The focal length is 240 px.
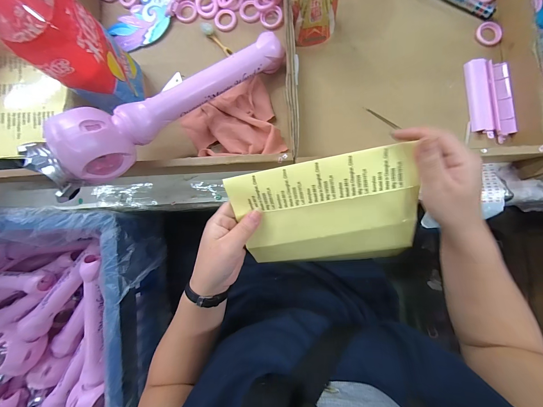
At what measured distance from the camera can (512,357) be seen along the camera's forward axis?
0.254 meters

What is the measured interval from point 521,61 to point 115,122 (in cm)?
56.6

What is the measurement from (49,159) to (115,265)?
184 millimetres

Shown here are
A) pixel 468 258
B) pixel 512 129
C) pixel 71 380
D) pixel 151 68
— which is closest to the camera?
pixel 468 258

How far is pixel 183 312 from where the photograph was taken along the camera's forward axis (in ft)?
1.004

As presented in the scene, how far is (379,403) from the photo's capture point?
7.76 inches

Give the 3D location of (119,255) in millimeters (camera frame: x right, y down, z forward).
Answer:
(-240, 83, 376)

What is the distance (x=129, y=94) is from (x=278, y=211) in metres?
0.301

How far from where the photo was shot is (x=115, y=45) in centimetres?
34.0

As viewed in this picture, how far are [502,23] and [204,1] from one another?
1.593 feet

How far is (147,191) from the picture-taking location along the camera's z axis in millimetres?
405

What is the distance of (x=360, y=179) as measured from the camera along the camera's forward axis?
255mm

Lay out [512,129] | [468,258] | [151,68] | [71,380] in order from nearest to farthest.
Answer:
1. [468,258]
2. [512,129]
3. [151,68]
4. [71,380]

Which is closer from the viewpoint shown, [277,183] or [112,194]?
[277,183]

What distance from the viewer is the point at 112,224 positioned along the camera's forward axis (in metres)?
0.374

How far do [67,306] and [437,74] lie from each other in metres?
0.881

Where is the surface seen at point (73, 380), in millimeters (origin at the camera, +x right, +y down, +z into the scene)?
(-412, 367, 495)

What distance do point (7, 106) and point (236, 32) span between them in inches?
15.20

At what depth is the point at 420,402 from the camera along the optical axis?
179 mm

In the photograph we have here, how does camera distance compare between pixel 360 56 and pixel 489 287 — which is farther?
pixel 360 56

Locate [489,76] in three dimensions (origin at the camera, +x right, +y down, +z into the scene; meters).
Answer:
(0.332, -0.194, 0.363)

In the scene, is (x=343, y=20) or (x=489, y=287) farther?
(x=343, y=20)

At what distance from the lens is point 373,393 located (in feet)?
0.677
